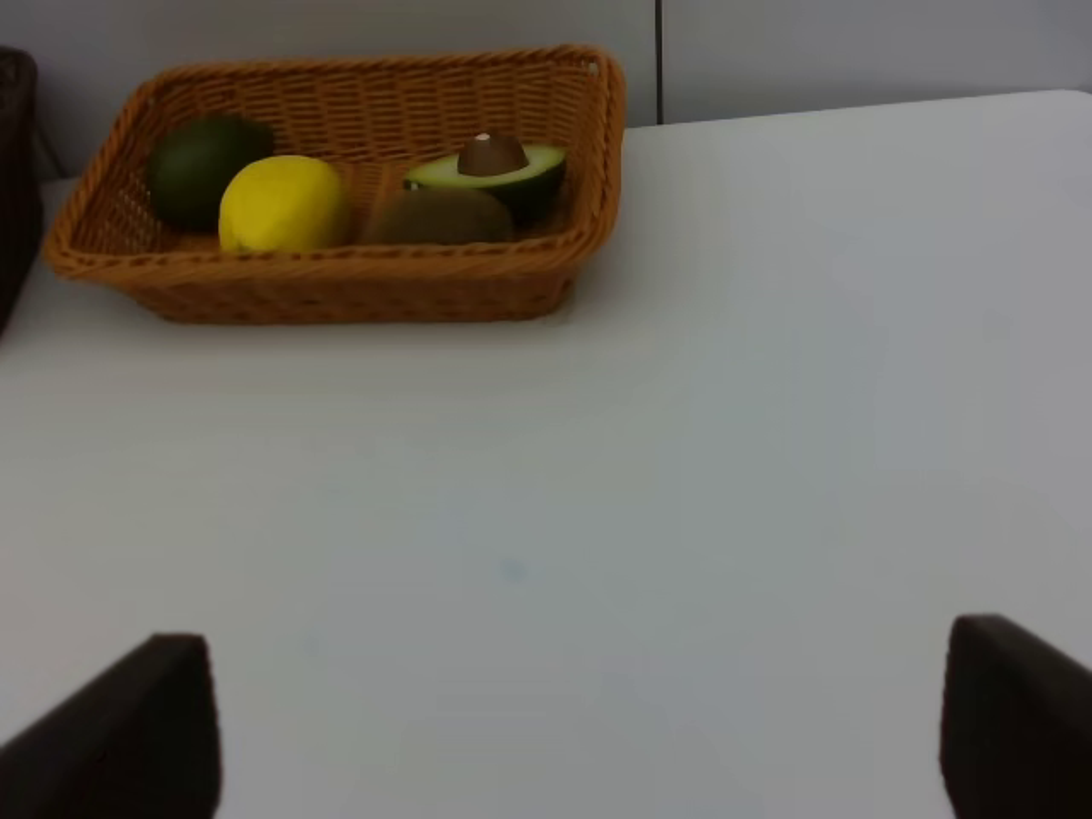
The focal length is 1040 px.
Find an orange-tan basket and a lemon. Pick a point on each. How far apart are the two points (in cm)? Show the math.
Orange-tan basket: pixel (377, 118), depth ~ 67.4 cm
Lemon: pixel (285, 203), depth ~ 56.0 cm
Gap in the image plane ~ 8.4 cm
Depth gap = 67.4 - 56.0 = 11.4 cm
Straight-line distance = sqrt(gap in the image plane**2 + depth gap**2) = sqrt(8.4**2 + 11.4**2) = 14.2 cm
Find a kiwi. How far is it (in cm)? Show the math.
Location: (430, 214)
Edges: (372, 217), (511, 217)
Apparent size = 511 - 372 = 139 px
True size ~ 7.6 cm
Depth = focal length * true size / apparent size = 1040 * 7.6 / 139 = 56.9 cm
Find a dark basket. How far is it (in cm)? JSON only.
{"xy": [21, 200], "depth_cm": 62.0}
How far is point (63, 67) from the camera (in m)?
0.710
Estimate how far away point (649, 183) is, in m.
0.640
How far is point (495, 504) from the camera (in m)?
0.476
